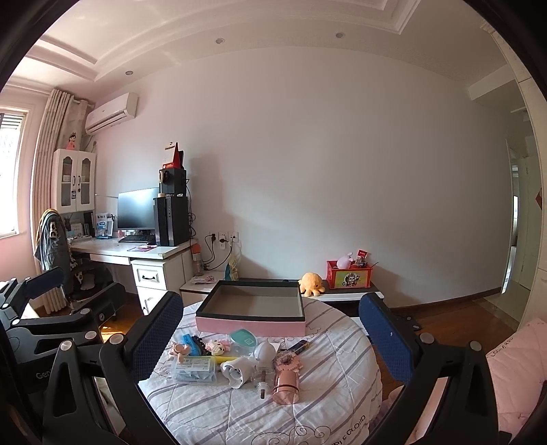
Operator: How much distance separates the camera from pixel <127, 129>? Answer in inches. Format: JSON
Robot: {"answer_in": 65.4}
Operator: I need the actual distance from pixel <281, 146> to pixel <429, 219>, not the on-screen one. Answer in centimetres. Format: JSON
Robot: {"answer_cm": 146.0}
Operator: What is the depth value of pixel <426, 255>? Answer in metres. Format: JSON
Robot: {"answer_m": 1.530}
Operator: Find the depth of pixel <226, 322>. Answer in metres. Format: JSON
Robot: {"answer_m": 0.474}
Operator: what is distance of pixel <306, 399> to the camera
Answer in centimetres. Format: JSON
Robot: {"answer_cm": 27.2}
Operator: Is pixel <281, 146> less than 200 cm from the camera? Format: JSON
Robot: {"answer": true}
